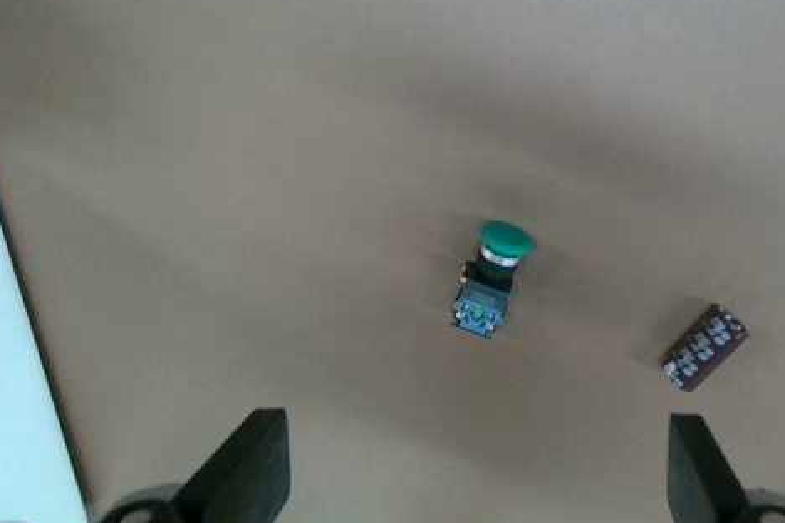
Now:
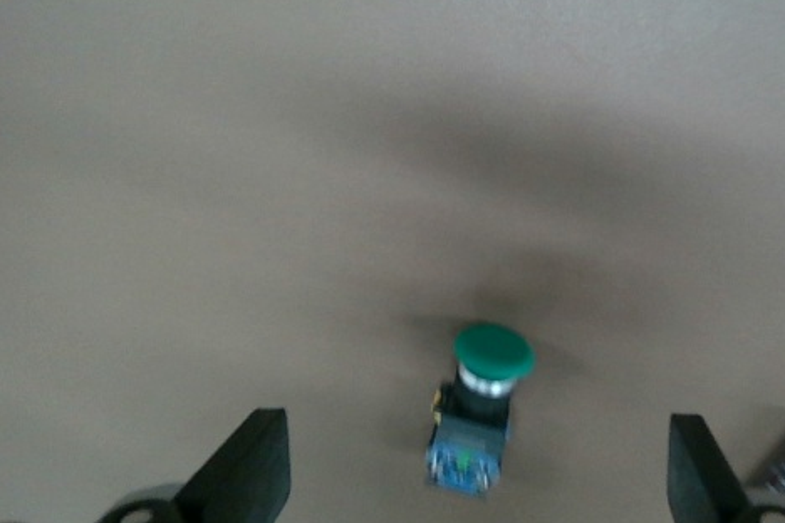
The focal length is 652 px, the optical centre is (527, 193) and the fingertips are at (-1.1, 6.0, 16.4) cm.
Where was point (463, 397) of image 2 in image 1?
[482, 268]
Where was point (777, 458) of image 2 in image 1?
[692, 331]
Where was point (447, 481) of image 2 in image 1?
[465, 324]
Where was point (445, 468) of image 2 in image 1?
[465, 315]
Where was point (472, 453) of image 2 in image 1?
[485, 306]
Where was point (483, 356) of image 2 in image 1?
[499, 240]
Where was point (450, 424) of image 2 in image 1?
[472, 286]
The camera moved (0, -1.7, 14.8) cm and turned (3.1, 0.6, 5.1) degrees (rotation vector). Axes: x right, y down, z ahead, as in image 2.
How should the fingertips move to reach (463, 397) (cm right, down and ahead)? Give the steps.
Same point in image 1: (482, 268)
Lens distortion: small
Without the rotation = (482, 268) rotated by (-3.1, -0.6, -5.1) degrees = (483, 308)
Parallax in y = 308 − 397 = -89 px
Pixels from centre = 308 − 193 = 115 px
Depth = (focal length × move down − pixels from centre × move ahead) ÷ parallax = (652 × (-1.7) − 115 × 14.8) ÷ (-89) = (-1108.4 − 1702) ÷ (-89) = -2810.4 ÷ (-89) = 31.6 cm
Right of the camera = (x − centre x) × depth ÷ focal length = (463 − 527) × 31.6 ÷ 652 = -3.1 cm
Down from the camera = (y − centre y) × depth ÷ focal length = (397 − 193) × 31.6 ÷ 652 = 9.9 cm
Offset = (right, down, depth) − fingertips = (-3.1, 9.9, 31.6) − (-1.1, 6.0, 16.4) = (-2.0, 3.9, 15.2) cm
Would closing now pinch that exact spot? no
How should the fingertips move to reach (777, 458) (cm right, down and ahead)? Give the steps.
Same point in image 1: (692, 331)
Lens distortion: small
Without the rotation = (692, 331) rotated by (-3.1, -0.6, -5.1) degrees = (700, 353)
Parallax in y = 353 − 458 = -105 px
Pixels from centre = 353 − 193 = 160 px
Depth = (focal length × move down − pixels from centre × move ahead) ÷ parallax = (652 × (-1.7) − 160 × 14.8) ÷ (-105) = (-1108.4 − 2368) ÷ (-105) = -3476.4 ÷ (-105) = 33.1 cm
Right of the camera ≈ 12.8 cm
Down from the camera ≈ 13.6 cm
Offset = (right, down, depth) − fingertips = (12.8, 13.6, 33.1) − (-1.1, 6.0, 16.4) = (13.9, 7.6, 16.7) cm
Would closing now pinch that exact spot? no
